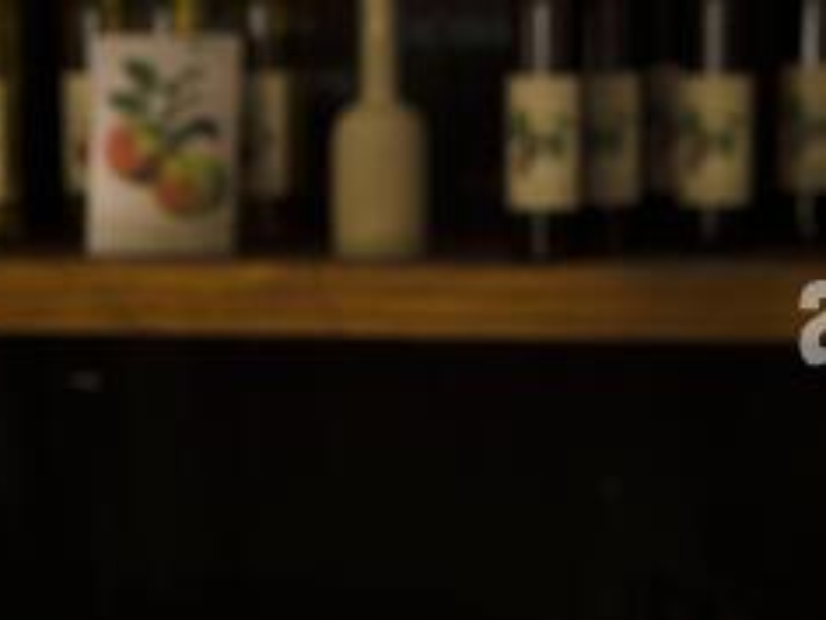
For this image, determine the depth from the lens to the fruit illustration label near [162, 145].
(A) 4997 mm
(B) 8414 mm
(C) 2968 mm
C

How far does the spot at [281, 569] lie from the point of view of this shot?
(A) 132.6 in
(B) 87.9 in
A

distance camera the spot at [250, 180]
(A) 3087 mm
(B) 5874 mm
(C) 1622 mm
A

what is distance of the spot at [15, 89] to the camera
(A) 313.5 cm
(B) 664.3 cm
A

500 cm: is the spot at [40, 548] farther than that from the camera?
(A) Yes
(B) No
B

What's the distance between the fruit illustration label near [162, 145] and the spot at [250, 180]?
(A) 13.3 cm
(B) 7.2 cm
A

